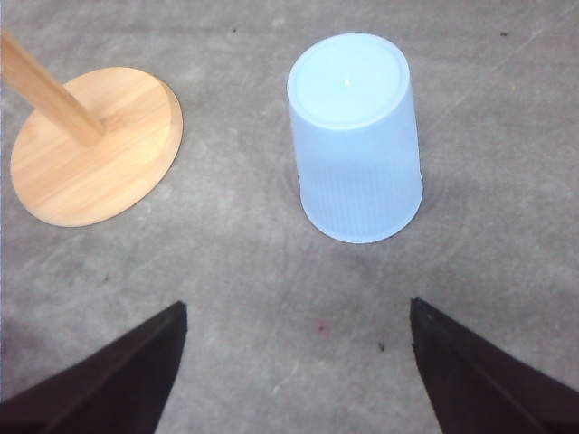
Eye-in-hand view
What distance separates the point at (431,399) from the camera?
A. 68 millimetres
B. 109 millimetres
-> B
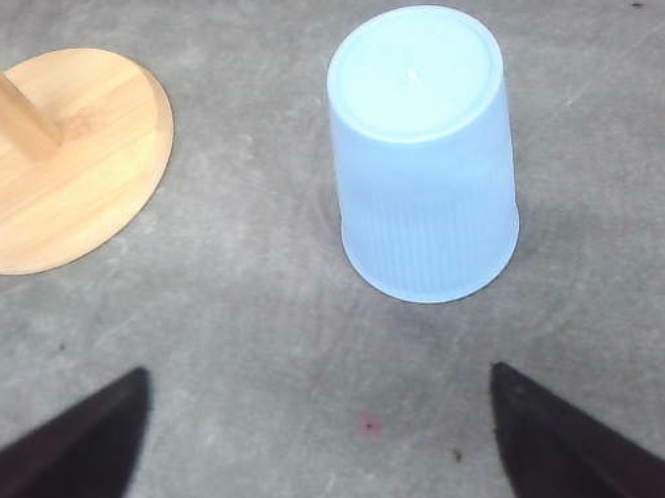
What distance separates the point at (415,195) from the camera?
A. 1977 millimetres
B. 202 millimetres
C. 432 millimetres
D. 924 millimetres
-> B
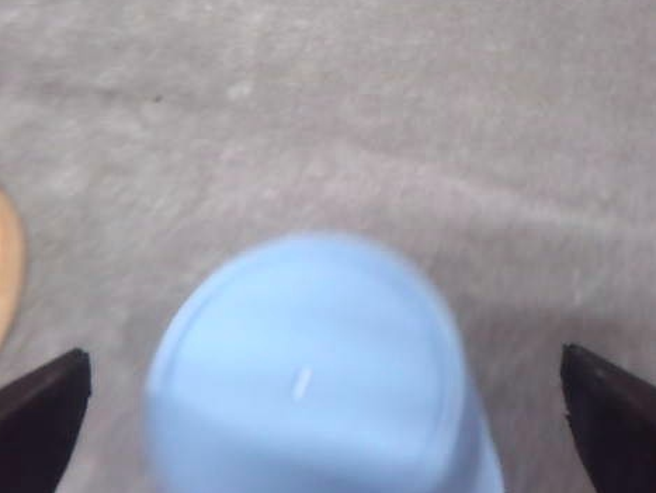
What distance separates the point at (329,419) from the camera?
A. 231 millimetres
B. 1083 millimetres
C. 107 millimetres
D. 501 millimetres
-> C
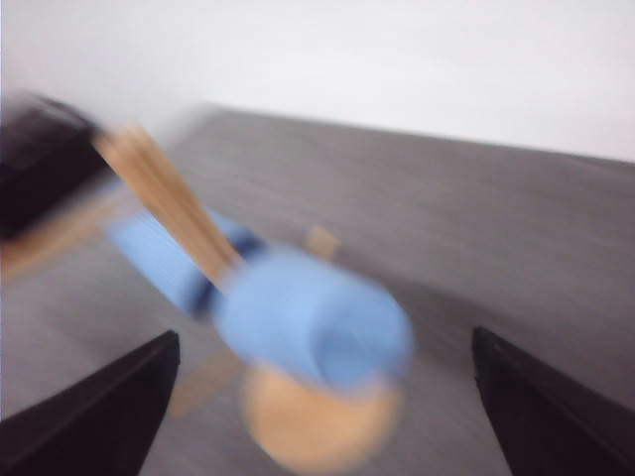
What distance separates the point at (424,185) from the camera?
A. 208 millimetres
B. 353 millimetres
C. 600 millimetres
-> C
